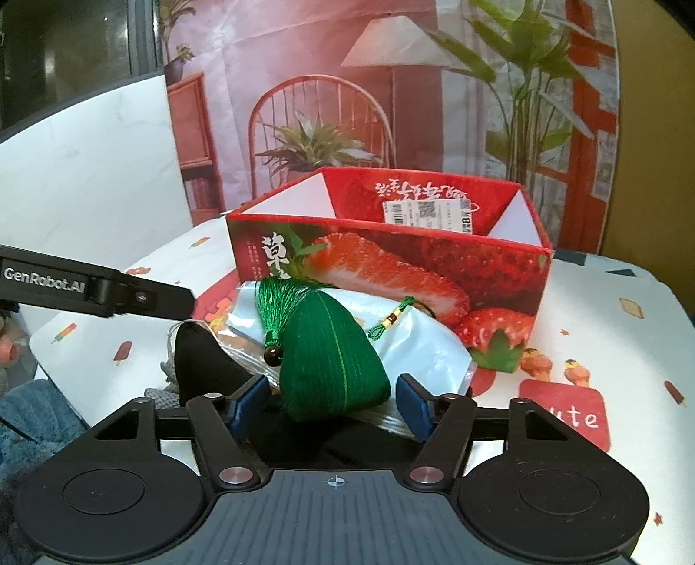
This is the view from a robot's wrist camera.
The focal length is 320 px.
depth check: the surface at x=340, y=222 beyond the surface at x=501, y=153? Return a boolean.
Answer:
False
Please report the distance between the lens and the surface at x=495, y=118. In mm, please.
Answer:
Around 530 mm.
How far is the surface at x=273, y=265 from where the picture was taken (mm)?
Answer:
The surface at x=273, y=265 sits about 326 mm away.
